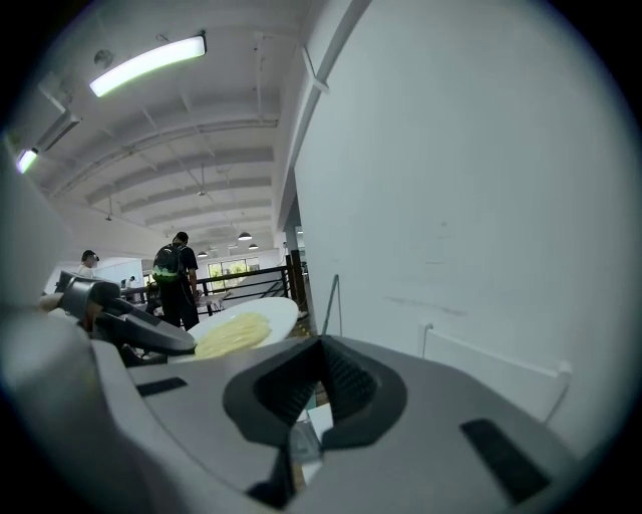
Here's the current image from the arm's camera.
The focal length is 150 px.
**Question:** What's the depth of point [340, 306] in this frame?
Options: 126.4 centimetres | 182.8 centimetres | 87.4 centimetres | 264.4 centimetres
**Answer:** 87.4 centimetres

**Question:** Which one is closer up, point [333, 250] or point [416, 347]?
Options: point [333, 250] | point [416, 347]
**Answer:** point [416, 347]

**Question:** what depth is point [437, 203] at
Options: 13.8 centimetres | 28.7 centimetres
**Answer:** 28.7 centimetres

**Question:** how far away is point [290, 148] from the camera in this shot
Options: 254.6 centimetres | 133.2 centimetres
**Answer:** 133.2 centimetres

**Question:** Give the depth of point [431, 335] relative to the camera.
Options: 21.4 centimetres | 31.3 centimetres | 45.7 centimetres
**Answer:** 31.3 centimetres

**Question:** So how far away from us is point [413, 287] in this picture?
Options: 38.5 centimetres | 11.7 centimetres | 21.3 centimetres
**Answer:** 38.5 centimetres

